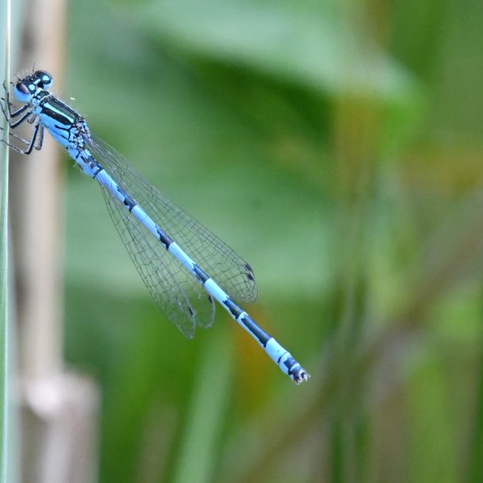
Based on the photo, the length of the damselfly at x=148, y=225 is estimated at 0.033 meters.
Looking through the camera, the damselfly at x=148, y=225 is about 0.104 meters away.
